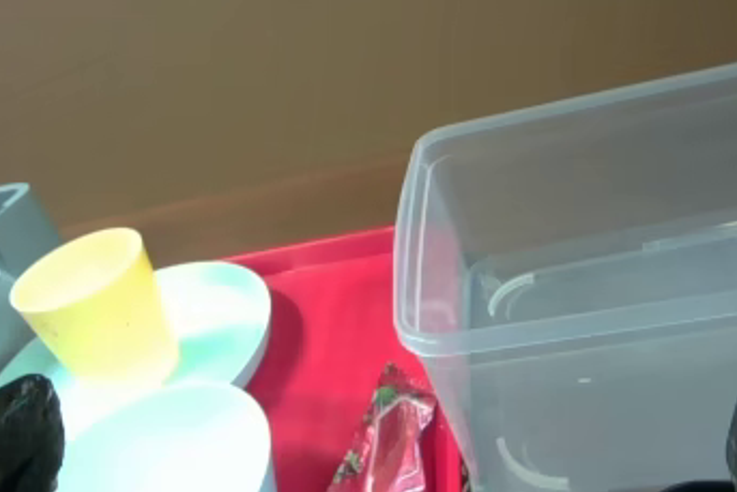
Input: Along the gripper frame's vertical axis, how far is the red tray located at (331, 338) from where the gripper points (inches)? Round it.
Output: 8 inches down
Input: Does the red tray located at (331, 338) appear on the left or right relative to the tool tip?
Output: Left
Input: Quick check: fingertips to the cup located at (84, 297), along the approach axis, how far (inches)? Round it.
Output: Around 9 inches
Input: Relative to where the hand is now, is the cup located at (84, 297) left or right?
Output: Left
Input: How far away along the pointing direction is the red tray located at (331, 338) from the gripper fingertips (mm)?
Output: Around 263 millimetres
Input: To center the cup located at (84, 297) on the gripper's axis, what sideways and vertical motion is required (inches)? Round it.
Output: 6 inches left, then 6 inches down
